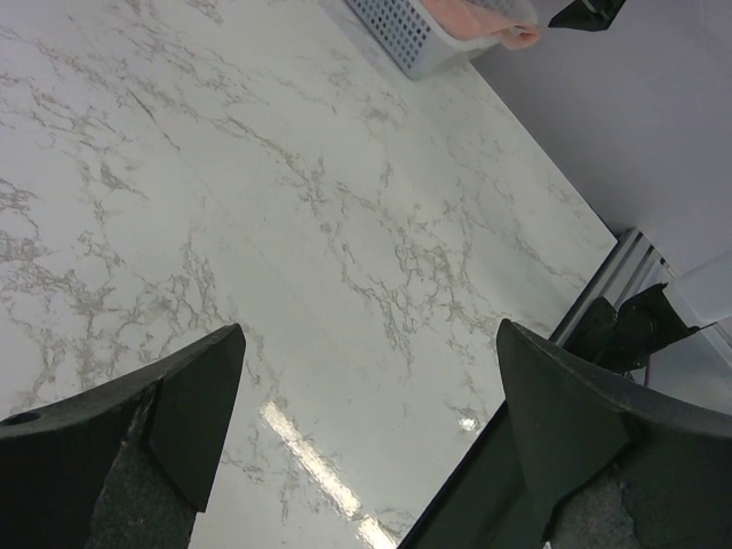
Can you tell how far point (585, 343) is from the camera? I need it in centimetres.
57.4 cm

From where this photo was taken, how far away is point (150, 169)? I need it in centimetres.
43.4 cm

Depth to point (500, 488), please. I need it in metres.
0.465 m

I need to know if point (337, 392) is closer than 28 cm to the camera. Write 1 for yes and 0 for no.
0

